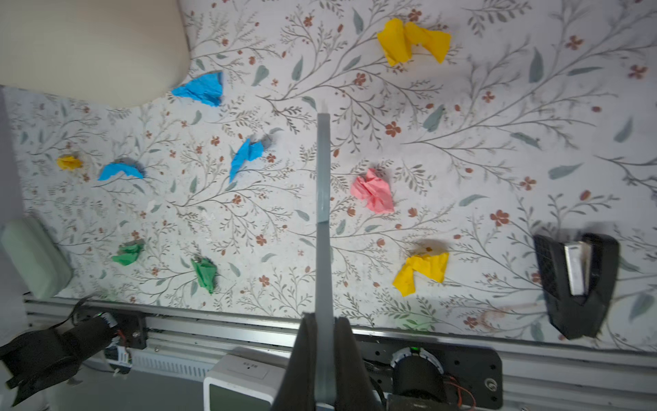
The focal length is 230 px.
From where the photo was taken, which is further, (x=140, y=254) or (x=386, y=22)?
(x=140, y=254)

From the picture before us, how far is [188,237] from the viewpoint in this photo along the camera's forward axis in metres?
0.41

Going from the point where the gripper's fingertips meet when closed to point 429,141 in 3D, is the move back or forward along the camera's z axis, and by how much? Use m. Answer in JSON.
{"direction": "forward", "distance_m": 0.193}

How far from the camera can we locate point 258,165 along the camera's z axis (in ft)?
1.18

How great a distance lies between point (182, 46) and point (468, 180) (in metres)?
0.45

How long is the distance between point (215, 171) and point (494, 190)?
40.1cm

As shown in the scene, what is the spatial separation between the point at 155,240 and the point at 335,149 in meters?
0.38

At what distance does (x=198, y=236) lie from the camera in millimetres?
405

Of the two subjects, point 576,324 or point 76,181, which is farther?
point 76,181

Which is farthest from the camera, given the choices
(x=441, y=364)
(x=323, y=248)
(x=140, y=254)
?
(x=140, y=254)

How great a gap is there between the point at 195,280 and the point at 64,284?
359mm

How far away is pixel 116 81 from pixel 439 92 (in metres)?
0.43

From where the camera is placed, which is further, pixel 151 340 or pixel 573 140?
pixel 151 340

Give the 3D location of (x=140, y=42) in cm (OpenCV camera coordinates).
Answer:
(-23.9, -18.9, 29.4)

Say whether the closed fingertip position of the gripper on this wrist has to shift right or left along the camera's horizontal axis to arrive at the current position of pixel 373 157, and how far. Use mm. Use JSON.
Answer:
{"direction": "right", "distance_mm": 64}

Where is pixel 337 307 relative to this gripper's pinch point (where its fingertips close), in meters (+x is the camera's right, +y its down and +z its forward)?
(0.018, 0.099, 0.249)

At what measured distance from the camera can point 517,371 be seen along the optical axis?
0.926ft

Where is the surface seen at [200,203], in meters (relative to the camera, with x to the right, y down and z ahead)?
(-0.217, 0.005, 0.397)

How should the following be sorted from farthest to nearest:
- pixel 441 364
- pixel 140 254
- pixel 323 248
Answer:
1. pixel 140 254
2. pixel 441 364
3. pixel 323 248

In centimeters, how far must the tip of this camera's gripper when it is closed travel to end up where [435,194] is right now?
24.8

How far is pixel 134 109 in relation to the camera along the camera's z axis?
41.8cm

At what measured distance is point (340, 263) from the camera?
33.6cm

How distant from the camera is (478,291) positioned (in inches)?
11.34

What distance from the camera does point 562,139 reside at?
0.25m

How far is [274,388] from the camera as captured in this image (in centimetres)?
33.8

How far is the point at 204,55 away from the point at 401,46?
11.95 inches

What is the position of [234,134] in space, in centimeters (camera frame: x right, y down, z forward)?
(-14.6, -9.8, 36.5)
